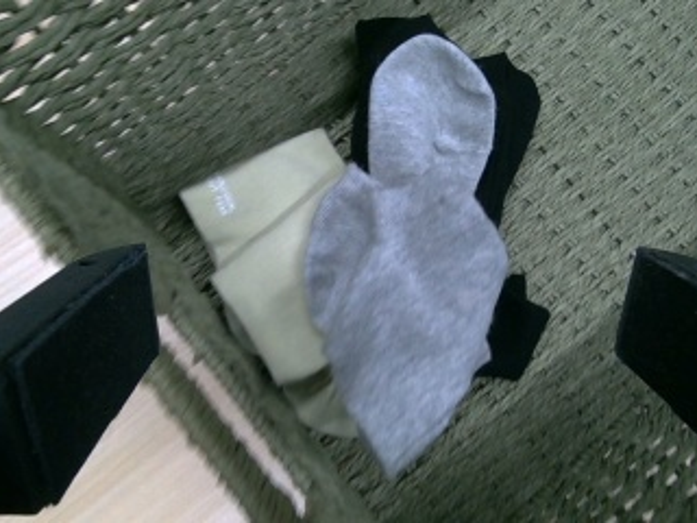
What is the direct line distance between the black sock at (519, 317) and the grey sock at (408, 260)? ~7.1 cm
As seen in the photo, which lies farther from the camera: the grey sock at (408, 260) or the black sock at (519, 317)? The black sock
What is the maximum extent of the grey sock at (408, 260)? ~15.6 cm
